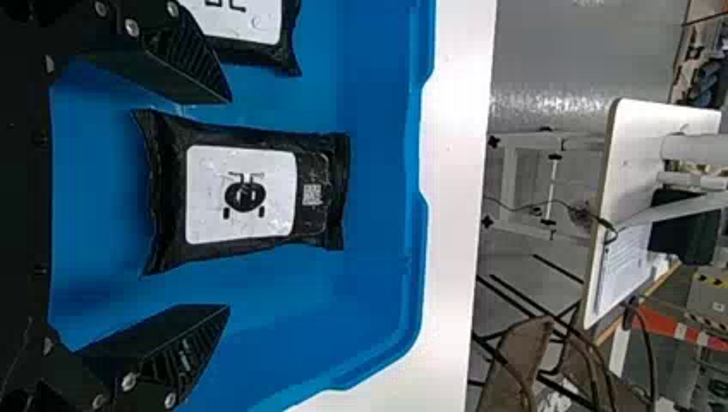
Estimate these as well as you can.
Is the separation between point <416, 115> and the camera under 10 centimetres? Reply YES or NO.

NO.

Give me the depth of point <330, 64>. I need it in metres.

0.282 metres.

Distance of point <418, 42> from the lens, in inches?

9.4 inches.

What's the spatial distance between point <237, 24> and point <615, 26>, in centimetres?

304.5 centimetres.

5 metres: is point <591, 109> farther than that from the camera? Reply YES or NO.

NO.

